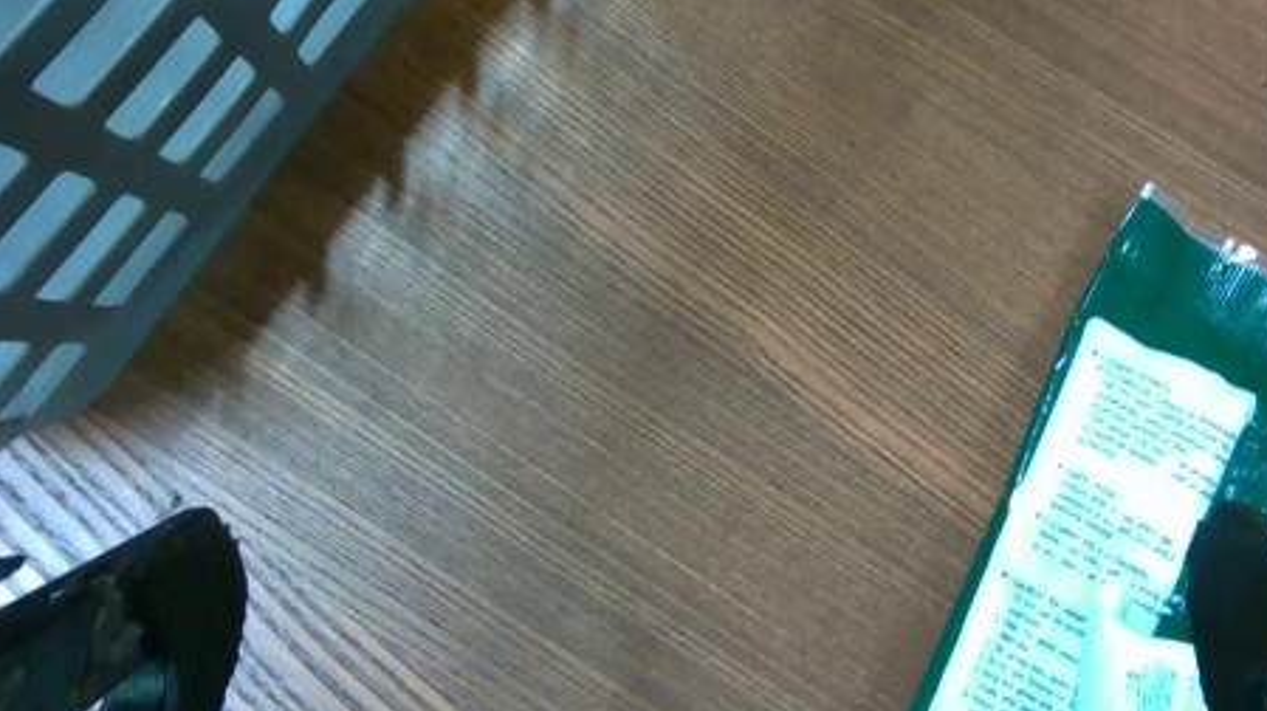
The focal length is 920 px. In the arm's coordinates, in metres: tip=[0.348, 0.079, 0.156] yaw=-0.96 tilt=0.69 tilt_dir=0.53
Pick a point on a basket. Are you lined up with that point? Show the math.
Basket: pixel (71, 38)
Spot straight below the gripper: (676, 488)
Gap right in the image ≈ -0.104 m
Gap up in the image ≈ 0.076 m
Image right, in the arm's axes = (cos(yaw), sin(yaw)) = (cos(-0.96), sin(-0.96)) = (0.574, -0.819)
Image up, in the arm's axes = (-sin(yaw), cos(yaw)) = (0.819, 0.574)
Move = gap right × image right + gap up × image up = -0.104 × (0.574, -0.819) + 0.076 × (0.819, 0.574) = (0.003, 0.129) m
New position = tip + move = (0.348, 0.079) + (0.003, 0.129) = (0.351, 0.208) m
Length of the move = √(0.003² + 0.129²) = 0.129 m
Lined up (within 0.02 m)? 0.129 ≥ 0.02, so no
